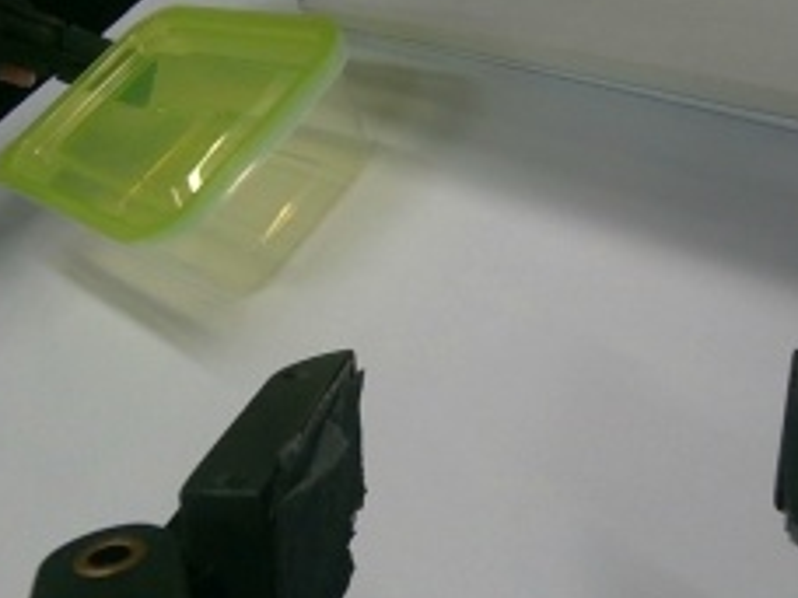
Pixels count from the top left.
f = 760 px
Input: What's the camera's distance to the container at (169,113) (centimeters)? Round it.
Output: The container at (169,113) sits about 30 centimeters away.
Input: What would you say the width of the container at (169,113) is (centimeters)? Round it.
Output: Looks like 11 centimeters.
